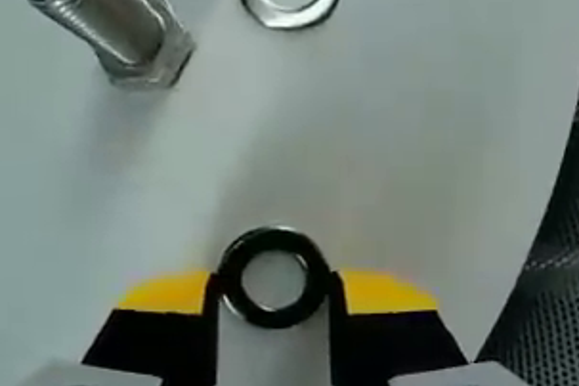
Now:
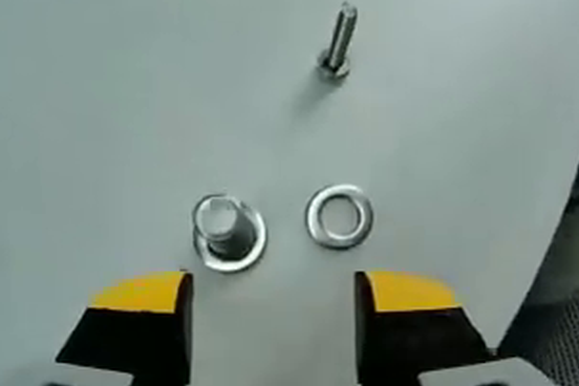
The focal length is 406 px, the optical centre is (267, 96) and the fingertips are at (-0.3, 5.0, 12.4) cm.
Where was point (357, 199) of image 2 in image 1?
out of view
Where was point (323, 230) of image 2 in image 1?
[269, 5]
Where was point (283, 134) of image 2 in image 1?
out of view
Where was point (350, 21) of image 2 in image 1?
out of view
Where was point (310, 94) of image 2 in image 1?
out of view
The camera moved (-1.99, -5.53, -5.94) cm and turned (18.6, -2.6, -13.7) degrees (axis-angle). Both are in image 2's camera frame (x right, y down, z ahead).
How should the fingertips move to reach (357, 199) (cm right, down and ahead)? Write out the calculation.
Same point in image 1: out of view, so can't triangulate
Depth: about 21.3 cm
Right of the camera: about 4.9 cm
Down from the camera: about 5.6 cm
Offset = (right, down, depth) - fingertips = (4.9, 5.6, 21.3) - (-0.3, 5.0, 12.4) = (5.2, 0.6, 8.9) cm
Would the fingertips close on that exact spot? no
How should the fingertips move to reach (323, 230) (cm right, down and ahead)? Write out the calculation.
Same point in image 1: (269, 5)
Lens distortion: too large to triangulate
Depth: about 20.4 cm
Right of the camera: about 3.0 cm
Down from the camera: about 7.0 cm
Offset = (right, down, depth) - fingertips = (3.0, 7.0, 20.4) - (-0.3, 5.0, 12.4) = (3.3, 2.0, 8.0) cm
Would the fingertips close on that exact spot? no
